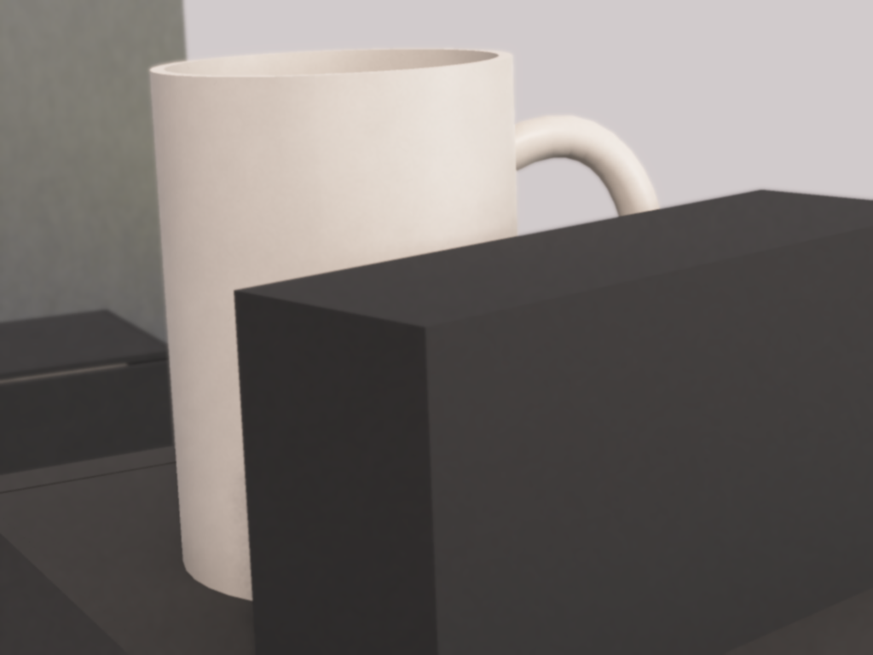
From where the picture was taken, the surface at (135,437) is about 211.1 cm away.
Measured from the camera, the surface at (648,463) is 35.0 cm away.
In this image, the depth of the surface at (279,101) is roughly 38.5 cm.
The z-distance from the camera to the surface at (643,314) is 34.3 cm.
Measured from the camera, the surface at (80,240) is 476.1 cm away.
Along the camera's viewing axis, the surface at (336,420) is 32.9 cm out.
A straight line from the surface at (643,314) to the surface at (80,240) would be 452.2 cm long.
